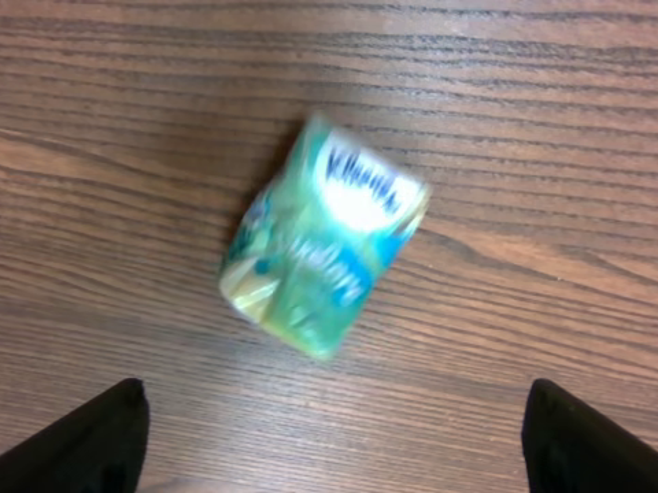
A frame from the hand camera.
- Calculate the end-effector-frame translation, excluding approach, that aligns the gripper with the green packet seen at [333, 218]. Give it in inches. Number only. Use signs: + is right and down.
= [0.2, -0.6]
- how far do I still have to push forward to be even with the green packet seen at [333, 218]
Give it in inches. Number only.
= 2.7
